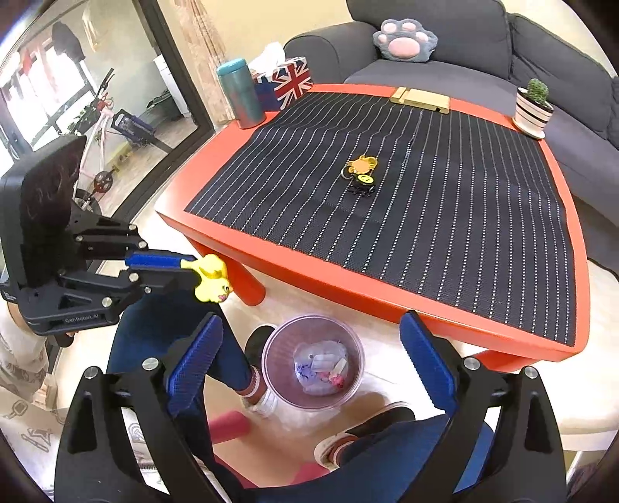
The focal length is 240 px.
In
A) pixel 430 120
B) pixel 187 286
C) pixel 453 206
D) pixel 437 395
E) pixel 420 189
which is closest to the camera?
pixel 437 395

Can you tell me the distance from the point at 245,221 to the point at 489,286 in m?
0.294

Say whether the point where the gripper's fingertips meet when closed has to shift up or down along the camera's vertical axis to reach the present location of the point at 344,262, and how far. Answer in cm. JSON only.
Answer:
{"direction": "up", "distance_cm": 2.5}

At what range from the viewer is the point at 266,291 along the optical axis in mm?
775

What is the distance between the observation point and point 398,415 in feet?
1.501

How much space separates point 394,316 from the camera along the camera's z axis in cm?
21.9

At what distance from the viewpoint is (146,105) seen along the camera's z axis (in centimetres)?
193.0

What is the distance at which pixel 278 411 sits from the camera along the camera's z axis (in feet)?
1.829

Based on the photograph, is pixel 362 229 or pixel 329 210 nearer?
pixel 362 229

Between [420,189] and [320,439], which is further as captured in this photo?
[320,439]

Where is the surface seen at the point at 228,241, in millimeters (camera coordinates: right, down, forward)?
(-101, -12, 287)

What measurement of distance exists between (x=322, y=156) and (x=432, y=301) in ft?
0.838

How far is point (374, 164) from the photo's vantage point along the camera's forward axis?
0.968 ft

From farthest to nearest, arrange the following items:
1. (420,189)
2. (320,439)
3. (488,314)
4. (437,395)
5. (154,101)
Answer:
(154,101)
(320,439)
(420,189)
(488,314)
(437,395)

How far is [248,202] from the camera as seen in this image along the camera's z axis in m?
0.318

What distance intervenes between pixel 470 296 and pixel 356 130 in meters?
0.311

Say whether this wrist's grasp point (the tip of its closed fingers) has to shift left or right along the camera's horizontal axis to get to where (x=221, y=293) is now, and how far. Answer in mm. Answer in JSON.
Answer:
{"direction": "left", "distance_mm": 61}

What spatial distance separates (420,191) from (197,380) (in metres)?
0.293

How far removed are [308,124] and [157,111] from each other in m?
2.790

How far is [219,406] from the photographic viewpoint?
58.4 centimetres

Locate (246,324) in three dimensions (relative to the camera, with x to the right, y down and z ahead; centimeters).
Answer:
(-20.3, 23.7, 72.4)

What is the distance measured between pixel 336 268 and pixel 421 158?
208 mm

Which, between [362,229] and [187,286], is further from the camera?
[362,229]

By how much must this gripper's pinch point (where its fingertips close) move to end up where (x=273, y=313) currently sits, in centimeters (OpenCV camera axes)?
(-11.5, 16.1, 60.0)

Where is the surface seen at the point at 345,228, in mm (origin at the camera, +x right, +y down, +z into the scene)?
(39, -24, 259)

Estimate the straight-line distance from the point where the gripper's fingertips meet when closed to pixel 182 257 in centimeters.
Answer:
10.4

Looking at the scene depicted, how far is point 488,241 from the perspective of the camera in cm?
21.2
